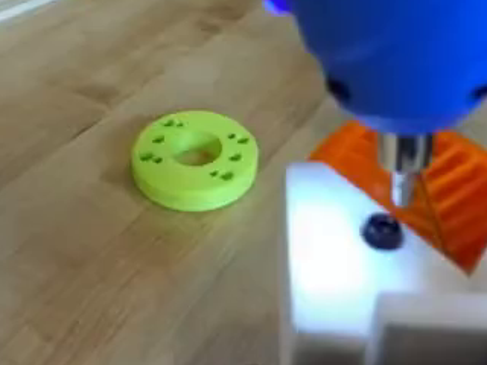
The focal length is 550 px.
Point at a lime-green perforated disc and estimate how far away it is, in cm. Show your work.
Pixel: (195, 149)
Endpoints: (131, 161), (257, 161)
Span in pixels = 257 - 131 = 126 px
Real span ~ 8.8 cm
Distance = focal length * real span / span in pixels = 550 * 8.8 / 126 = 38.4 cm
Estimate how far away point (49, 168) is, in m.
0.402
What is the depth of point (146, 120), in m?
0.450
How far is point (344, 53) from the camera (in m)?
0.103
